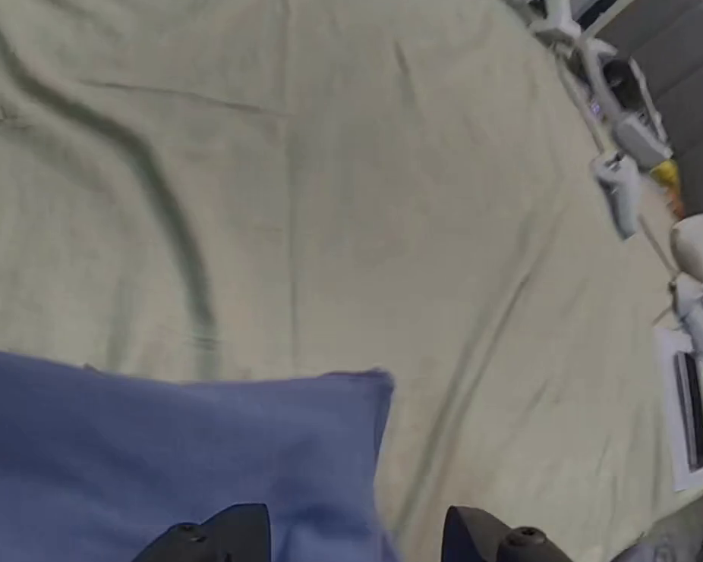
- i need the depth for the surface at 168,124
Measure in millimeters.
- Maybe 231 mm.
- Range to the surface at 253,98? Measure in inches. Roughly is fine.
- Depth: 11 in.
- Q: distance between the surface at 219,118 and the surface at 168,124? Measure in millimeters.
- Looks like 33 mm.
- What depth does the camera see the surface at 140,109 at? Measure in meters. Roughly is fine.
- I'd estimate 0.22 m.
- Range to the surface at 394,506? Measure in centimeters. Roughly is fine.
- Roughly 20 cm from the viewpoint.
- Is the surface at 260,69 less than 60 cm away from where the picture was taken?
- Yes
